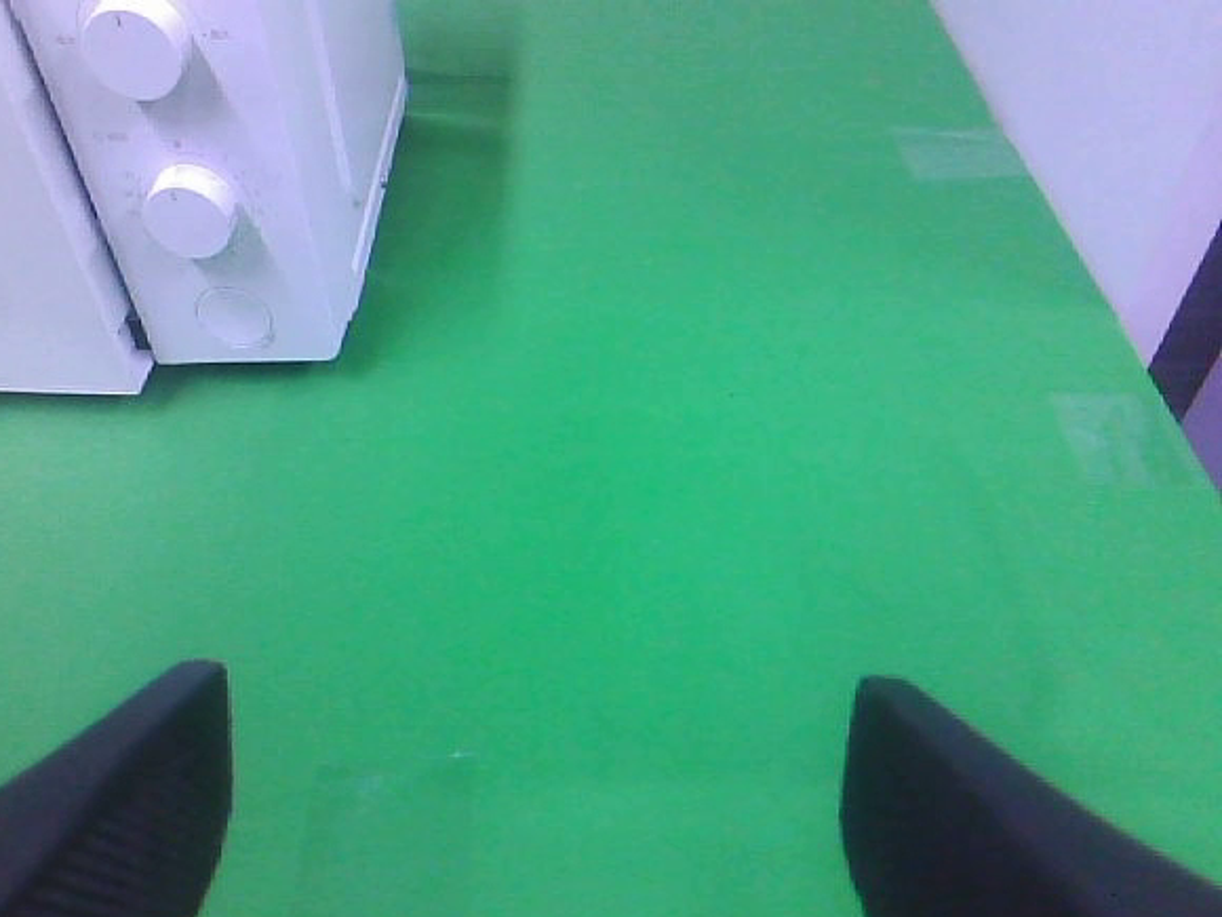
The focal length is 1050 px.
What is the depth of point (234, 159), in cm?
44.0
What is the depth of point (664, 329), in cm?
54.8
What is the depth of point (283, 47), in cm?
42.8
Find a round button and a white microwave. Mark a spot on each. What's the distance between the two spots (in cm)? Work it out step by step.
Round button: at (133, 41), depth ≈ 39.1 cm
White microwave: at (123, 188), depth ≈ 45.0 cm
Difference in the image plane ≈ 4.8 cm
Depth difference = 45.0 - 39.1 = 5.9 cm
Total distance = sqrt(difference in the image plane^2 + depth difference^2) = sqrt(4.8^2 + 5.9^2) = 7.6 cm
